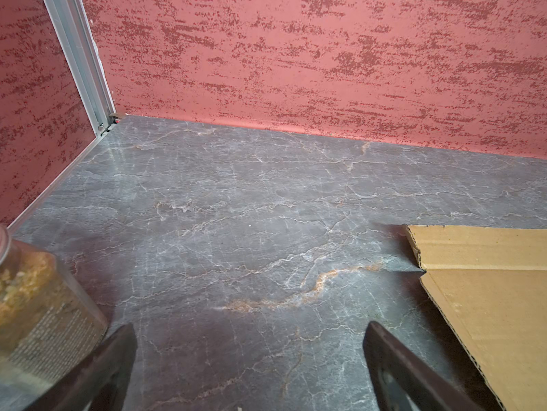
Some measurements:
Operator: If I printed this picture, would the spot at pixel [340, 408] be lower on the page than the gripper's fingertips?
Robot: Yes.
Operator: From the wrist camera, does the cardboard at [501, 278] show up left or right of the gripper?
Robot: Going by the photo, right.
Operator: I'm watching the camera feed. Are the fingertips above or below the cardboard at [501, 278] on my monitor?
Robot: The fingertips appear below the cardboard at [501, 278] in the photo.
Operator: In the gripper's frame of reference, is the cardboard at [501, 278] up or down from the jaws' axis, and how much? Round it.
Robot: It's 0.08 meters down.
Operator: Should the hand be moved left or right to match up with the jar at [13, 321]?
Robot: That's left.
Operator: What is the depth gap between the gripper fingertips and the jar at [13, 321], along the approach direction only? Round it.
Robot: 0.01 meters in the pointing direction.
